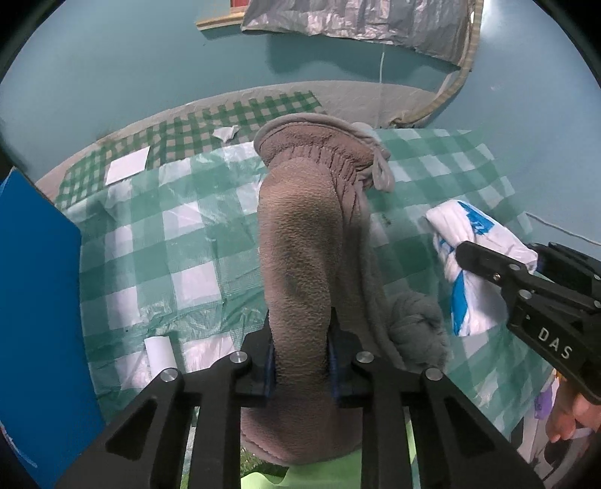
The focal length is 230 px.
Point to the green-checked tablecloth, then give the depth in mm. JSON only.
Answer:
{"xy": [180, 241], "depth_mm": 164}

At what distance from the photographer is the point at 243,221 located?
6.88 inches

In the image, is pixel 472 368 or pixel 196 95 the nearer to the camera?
pixel 472 368

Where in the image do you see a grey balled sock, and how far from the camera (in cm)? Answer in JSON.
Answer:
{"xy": [417, 320], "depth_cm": 12.2}

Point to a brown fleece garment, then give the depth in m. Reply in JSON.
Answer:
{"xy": [301, 245], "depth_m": 0.098}

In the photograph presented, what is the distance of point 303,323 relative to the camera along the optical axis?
9.1cm

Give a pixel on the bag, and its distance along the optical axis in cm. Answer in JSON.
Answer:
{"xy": [470, 226], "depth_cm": 12.5}

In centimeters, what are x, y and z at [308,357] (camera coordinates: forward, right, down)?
(8.7, 0.4, 4.2)

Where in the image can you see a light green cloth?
(323, 474)

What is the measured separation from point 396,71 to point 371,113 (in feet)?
0.88

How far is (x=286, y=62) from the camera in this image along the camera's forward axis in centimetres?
62.0

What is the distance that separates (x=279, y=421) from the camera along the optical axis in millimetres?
81

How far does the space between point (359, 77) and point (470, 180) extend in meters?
0.83

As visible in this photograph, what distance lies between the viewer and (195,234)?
0.17 meters

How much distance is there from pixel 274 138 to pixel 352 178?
5.2 cm

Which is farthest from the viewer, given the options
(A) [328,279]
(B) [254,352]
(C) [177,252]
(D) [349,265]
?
(C) [177,252]

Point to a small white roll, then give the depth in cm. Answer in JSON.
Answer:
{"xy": [162, 352], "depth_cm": 12.1}

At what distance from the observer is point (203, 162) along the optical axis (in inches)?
7.58

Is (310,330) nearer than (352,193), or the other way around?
(310,330)

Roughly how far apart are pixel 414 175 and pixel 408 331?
6.58 inches

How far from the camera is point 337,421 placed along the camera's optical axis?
0.09 metres

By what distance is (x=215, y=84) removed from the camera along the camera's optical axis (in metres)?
0.62

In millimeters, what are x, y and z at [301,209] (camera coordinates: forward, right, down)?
(100, 1, -19)
